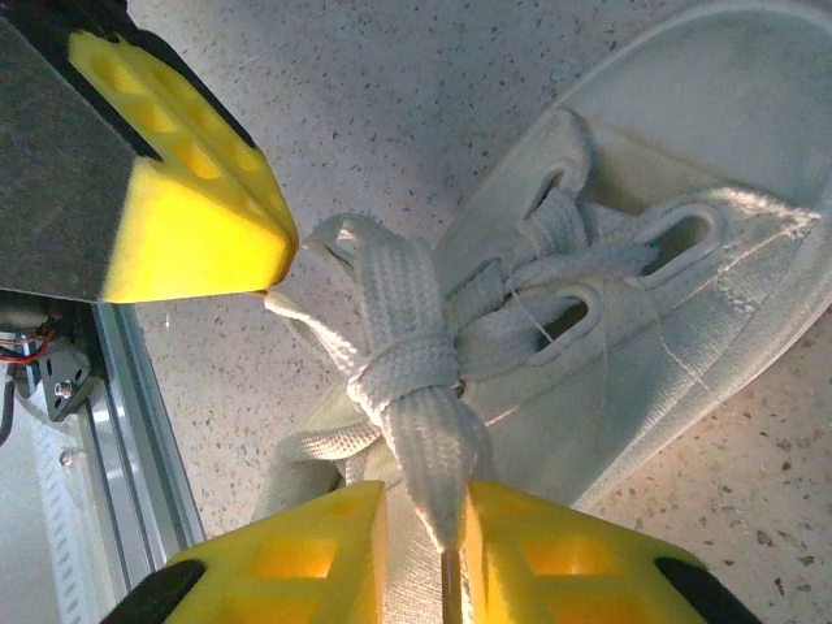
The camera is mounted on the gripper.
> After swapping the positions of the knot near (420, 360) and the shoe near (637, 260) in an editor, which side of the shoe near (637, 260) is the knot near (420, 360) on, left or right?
right
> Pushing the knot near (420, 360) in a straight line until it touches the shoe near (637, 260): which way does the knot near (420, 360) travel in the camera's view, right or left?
right
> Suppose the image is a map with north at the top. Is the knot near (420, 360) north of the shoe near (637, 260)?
no
